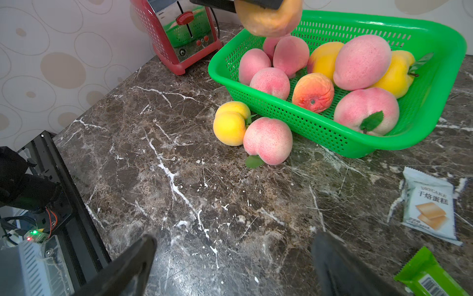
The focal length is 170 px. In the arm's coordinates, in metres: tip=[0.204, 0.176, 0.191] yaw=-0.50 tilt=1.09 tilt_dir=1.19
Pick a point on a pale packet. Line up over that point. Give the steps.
Pale packet: at (429, 214)
Where the gripper would land: (262, 259)
Offset right in the picture ≈ 0.221 m
Offset up in the picture ≈ 0.047 m
Picture right, in the arm's axes = (cos(yaw), sin(yaw)) = (cos(-0.50), sin(-0.50)) = (0.878, -0.479)
Picture up, in the arm's axes = (-sin(yaw), cos(yaw)) = (0.479, 0.878)
Move = offset right · picture right + offset up · picture up = 0.221 · (0.878, -0.479) + 0.047 · (0.479, 0.878) = (0.217, -0.065) m
New position = tip + move = (0.204, 0.176) + (0.217, -0.065) = (0.421, 0.111) m
Length of the move = √(0.217² + (-0.065)²) = 0.227 m
Lined up before moving (within 0.02 m)? 0.227 ≥ 0.02, so no
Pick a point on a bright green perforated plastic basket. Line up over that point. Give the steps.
Bright green perforated plastic basket: at (421, 37)
Where the gripper would land: (262, 259)
Offset right in the picture ≈ 0.299 m
Offset up in the picture ≈ 0.293 m
Picture right, in the arm's axes = (cos(yaw), sin(yaw)) = (cos(-0.50), sin(-0.50)) = (0.878, -0.479)
Picture up, in the arm's axes = (-sin(yaw), cos(yaw)) = (0.479, 0.878)
Move = offset right · picture right + offset up · picture up = 0.299 · (0.878, -0.479) + 0.293 · (0.479, 0.878) = (0.403, 0.114) m
New position = tip + move = (0.204, 0.176) + (0.403, 0.114) = (0.607, 0.290) m
Length of the move = √(0.403² + 0.114²) = 0.419 m
Lined up before moving (within 0.02 m)? 0.419 ≥ 0.02, so no
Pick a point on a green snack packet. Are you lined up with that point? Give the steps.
Green snack packet: at (422, 274)
Where the gripper would land: (262, 259)
Offset right in the picture ≈ 0.182 m
Offset up in the picture ≈ -0.014 m
Picture right, in the arm's axes = (cos(yaw), sin(yaw)) = (cos(-0.50), sin(-0.50)) = (0.878, -0.479)
Picture up, in the arm's axes = (-sin(yaw), cos(yaw)) = (0.479, 0.878)
Move = offset right · picture right + offset up · picture up = 0.182 · (0.878, -0.479) + (-0.014) · (0.479, 0.878) = (0.153, -0.099) m
New position = tip + move = (0.204, 0.176) + (0.153, -0.099) = (0.357, 0.077) m
Length of the move = √(0.153² + (-0.099)²) = 0.182 m
Lined up (within 0.02 m)? 0.182 ≥ 0.02, so no
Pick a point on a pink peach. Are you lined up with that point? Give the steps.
Pink peach: at (268, 135)
Where the gripper would land: (262, 259)
Offset right in the picture ≈ 0.029 m
Offset up in the picture ≈ 0.150 m
Picture right, in the arm's axes = (cos(yaw), sin(yaw)) = (cos(-0.50), sin(-0.50)) = (0.878, -0.479)
Picture up, in the arm's axes = (-sin(yaw), cos(yaw)) = (0.479, 0.878)
Move = offset right · picture right + offset up · picture up = 0.029 · (0.878, -0.479) + 0.150 · (0.479, 0.878) = (0.097, 0.118) m
New position = tip + move = (0.204, 0.176) + (0.097, 0.118) = (0.301, 0.294) m
Length of the move = √(0.097² + 0.118²) = 0.153 m
Lined up (within 0.02 m)? 0.153 ≥ 0.02, so no
